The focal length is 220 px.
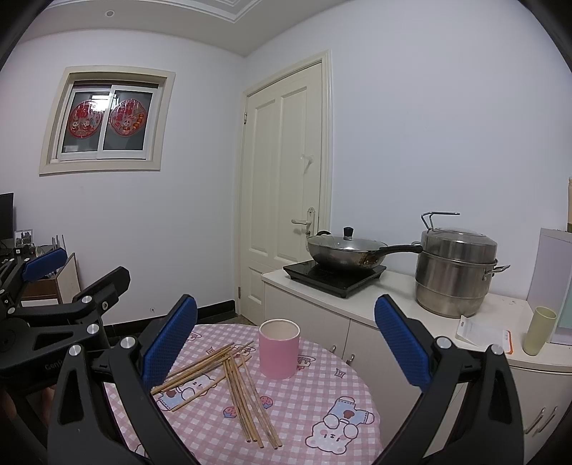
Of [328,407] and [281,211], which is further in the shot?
[281,211]

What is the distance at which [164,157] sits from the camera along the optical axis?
4.716 ft

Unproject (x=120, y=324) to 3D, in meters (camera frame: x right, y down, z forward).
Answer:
(-1.309, 0.730, 1.288)

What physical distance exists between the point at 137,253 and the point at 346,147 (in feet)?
5.179

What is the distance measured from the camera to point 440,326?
0.438m

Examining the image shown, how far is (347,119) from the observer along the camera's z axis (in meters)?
1.049

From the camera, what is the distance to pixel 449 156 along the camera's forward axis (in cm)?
69.8

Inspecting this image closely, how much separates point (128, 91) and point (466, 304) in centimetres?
231.6

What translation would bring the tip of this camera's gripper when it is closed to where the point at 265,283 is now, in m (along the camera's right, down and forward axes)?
(-0.077, 0.157, 0.706)

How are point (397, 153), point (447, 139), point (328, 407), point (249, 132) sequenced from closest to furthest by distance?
point (328, 407) < point (447, 139) < point (397, 153) < point (249, 132)

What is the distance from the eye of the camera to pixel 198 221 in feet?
5.583

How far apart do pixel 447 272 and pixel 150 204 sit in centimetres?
175.5

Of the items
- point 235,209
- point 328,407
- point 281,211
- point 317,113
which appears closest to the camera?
point 328,407

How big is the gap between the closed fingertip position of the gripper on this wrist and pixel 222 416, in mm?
327

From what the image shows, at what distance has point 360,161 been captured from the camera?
1024mm

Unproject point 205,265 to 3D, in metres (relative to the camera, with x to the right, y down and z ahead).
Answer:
(-0.676, 0.281, 1.793)

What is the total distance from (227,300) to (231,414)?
1787mm

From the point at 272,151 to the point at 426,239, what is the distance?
48.13 inches

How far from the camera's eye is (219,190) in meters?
1.792

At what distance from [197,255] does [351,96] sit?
5.284ft

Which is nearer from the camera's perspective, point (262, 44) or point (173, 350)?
point (173, 350)

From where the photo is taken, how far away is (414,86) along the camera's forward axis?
745mm

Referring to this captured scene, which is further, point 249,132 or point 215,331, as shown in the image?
point 249,132

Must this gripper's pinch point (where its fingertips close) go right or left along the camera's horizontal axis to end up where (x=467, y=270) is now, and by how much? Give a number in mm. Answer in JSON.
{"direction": "right", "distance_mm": 480}

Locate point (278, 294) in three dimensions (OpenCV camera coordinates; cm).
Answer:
(-2.2, 22.0, 77.5)

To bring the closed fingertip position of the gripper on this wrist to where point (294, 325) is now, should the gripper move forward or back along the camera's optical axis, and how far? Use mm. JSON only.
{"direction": "forward", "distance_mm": 300}

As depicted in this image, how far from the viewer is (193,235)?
1.693 m
